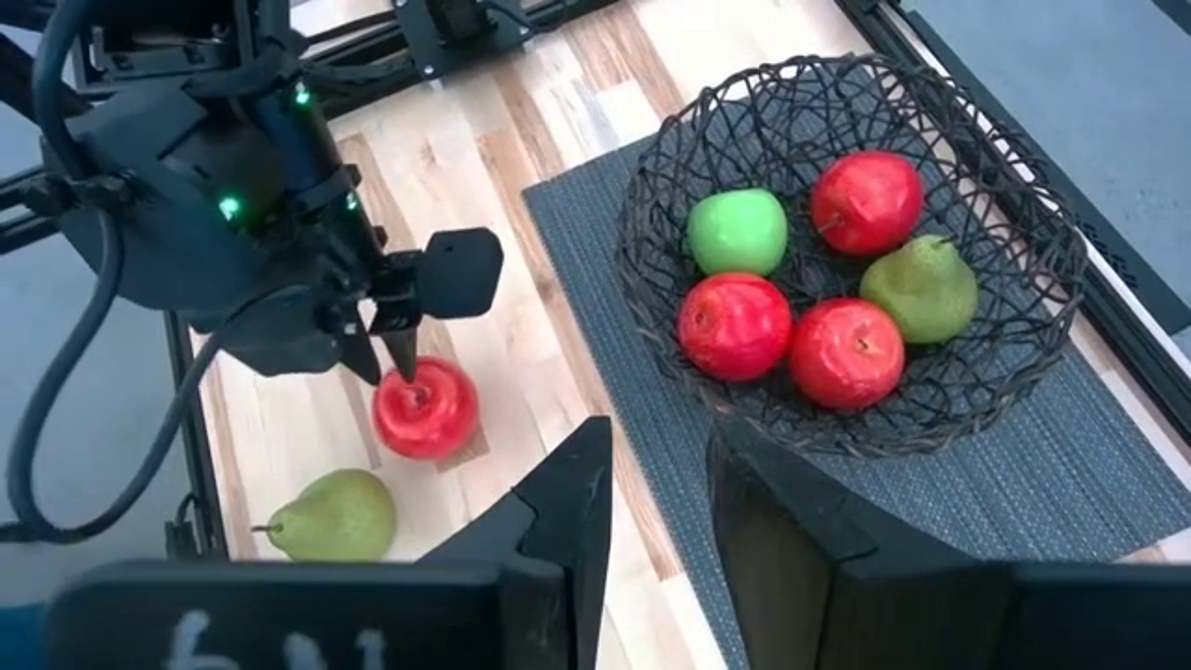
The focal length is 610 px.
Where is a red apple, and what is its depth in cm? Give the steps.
Location: (734, 315)
Edge pixels: (678, 327), (789, 327)
Apparent span = 789 - 678 = 111 px
Actual span ≈ 8.0 cm
Depth = focal length · actual span / apparent span = 610 · 8.0 / 111 = 44.0 cm
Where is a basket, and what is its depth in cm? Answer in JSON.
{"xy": [804, 110], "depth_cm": 54.2}
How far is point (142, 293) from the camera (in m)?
0.253
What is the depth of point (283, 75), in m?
0.254
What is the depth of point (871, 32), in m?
0.613
